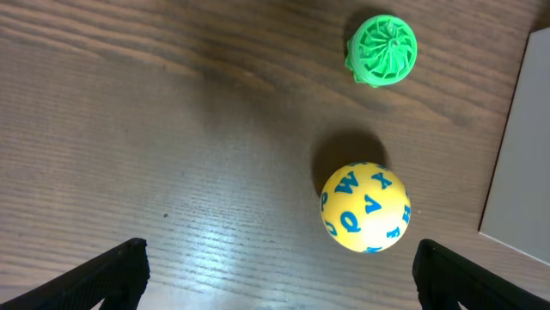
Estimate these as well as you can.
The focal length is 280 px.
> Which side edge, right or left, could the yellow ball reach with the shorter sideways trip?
Right.
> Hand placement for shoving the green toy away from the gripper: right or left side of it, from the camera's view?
Left.
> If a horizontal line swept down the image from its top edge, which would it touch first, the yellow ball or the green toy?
The green toy.
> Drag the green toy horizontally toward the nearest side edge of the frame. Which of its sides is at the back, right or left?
Left.
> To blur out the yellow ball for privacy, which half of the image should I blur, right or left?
Right.
